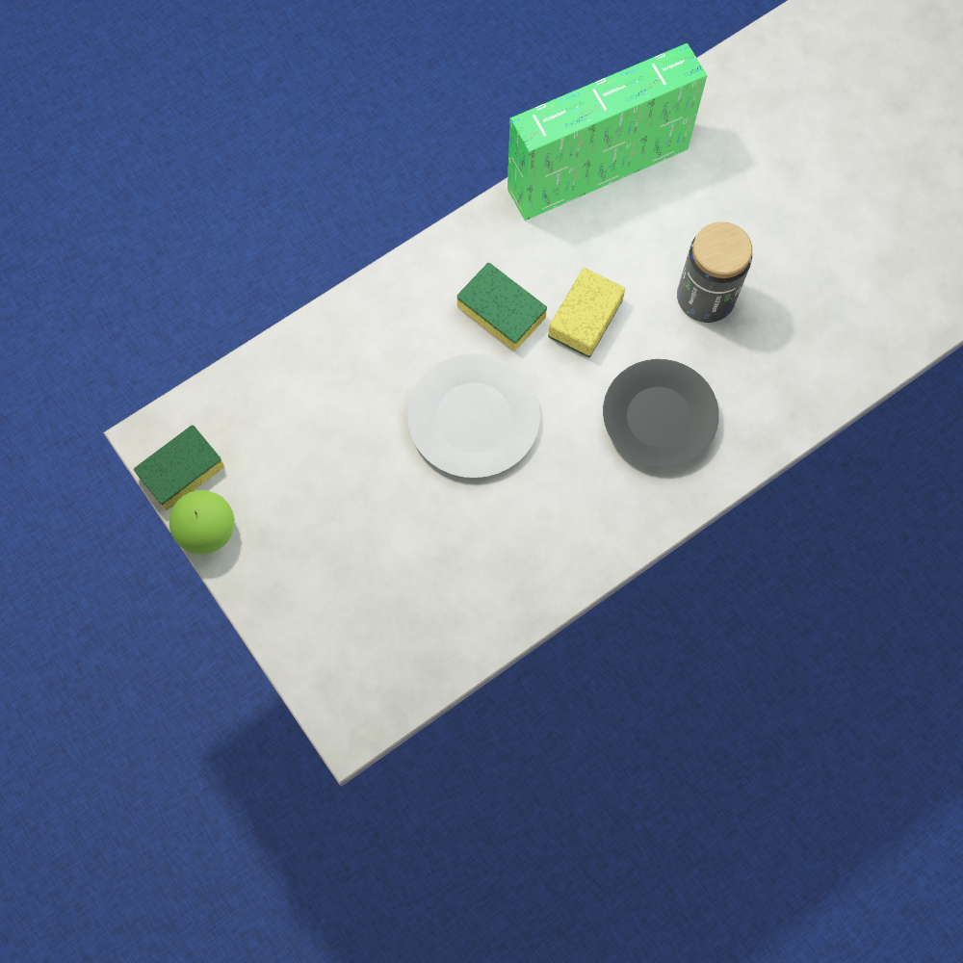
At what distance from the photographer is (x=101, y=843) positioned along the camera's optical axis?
2574mm

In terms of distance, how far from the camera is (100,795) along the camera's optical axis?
2600mm

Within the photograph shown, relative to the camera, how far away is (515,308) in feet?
6.314

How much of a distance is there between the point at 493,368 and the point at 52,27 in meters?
1.755

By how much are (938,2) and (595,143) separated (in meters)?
0.637

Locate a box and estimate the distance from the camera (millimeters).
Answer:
(604, 131), 1872 millimeters

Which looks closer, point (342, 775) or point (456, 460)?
point (342, 775)

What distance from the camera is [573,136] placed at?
72.65 inches

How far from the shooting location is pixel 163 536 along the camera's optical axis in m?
2.754

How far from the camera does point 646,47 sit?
10.186 ft

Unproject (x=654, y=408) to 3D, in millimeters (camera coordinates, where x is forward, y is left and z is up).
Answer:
(1911, -234, 98)

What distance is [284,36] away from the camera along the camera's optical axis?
311.2 cm

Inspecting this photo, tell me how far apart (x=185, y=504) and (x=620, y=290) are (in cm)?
64.9

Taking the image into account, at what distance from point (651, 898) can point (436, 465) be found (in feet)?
3.565

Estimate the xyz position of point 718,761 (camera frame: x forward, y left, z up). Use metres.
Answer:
(2.622, -0.440, -0.519)

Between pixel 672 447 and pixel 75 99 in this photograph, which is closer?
pixel 672 447

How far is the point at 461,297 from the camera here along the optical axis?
1.930 m

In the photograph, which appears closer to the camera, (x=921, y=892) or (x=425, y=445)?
(x=425, y=445)
